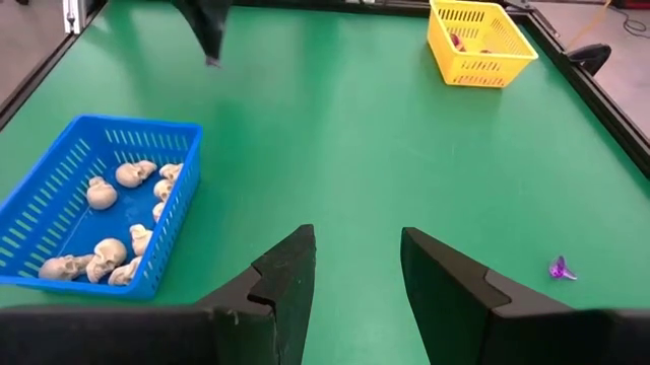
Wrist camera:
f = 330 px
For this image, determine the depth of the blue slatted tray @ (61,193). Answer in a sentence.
The blue slatted tray @ (61,193) lies at roughly 26.5 cm from the camera.
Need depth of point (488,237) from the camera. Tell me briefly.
The distance between the lens and point (488,237) is 31.3 cm.
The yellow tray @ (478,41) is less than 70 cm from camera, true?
Yes
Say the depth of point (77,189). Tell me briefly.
The distance between the lens and point (77,189) is 28.0 cm.
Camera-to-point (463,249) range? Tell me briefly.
The depth at point (463,249) is 30.3 cm.
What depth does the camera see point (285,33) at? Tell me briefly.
In camera coordinates, point (285,33) has a depth of 50.9 cm.
